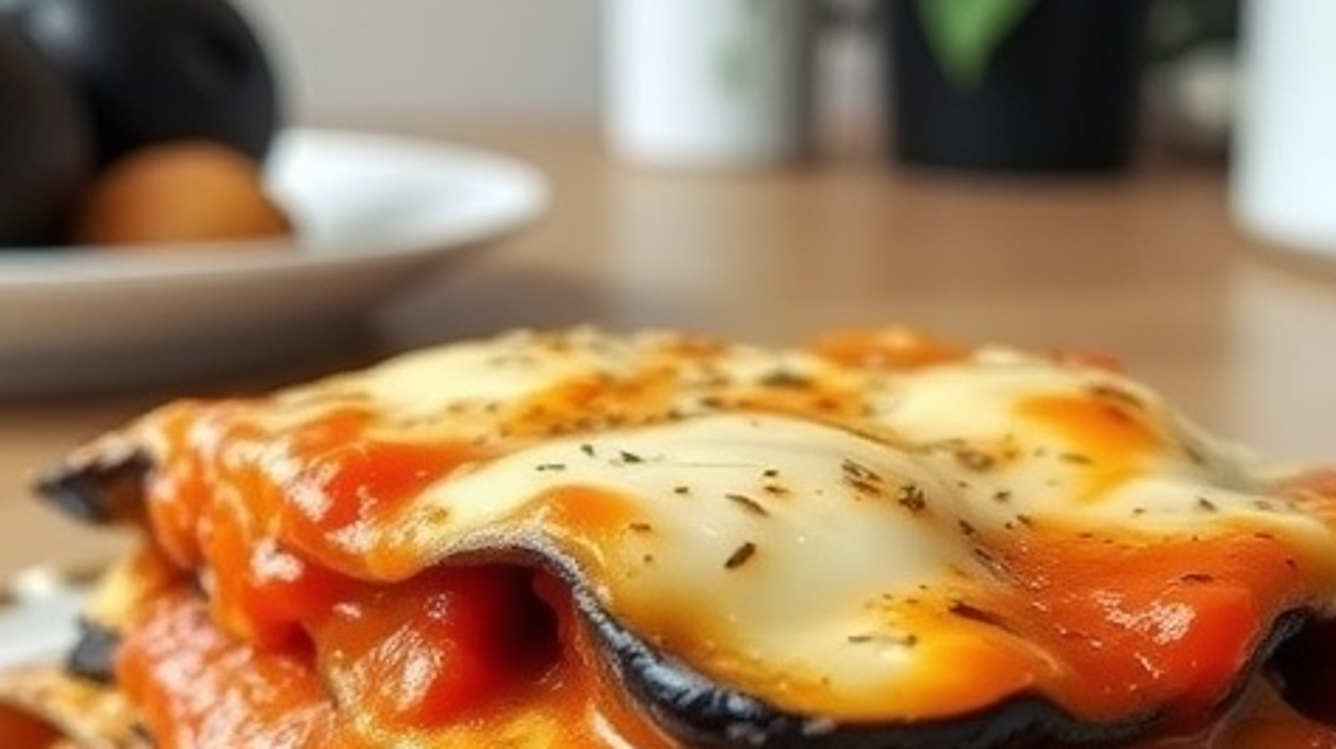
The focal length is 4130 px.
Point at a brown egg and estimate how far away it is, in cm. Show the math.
Location: (176, 198)
Edges: (74, 209), (263, 192)
Size in pixels = √((263 − 74)² + (209 − 192)²) = 190 px
True size ≈ 4.5 cm
Depth = focal length × true size ÷ size in pixels = 4130 × 4.5 ÷ 190 = 97.8 cm
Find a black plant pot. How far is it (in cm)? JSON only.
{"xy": [1047, 49], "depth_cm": 127.4}
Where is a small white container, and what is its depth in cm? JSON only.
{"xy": [700, 21], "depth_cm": 135.1}
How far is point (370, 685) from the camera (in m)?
0.657
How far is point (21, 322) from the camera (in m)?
0.890
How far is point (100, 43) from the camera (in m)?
0.986
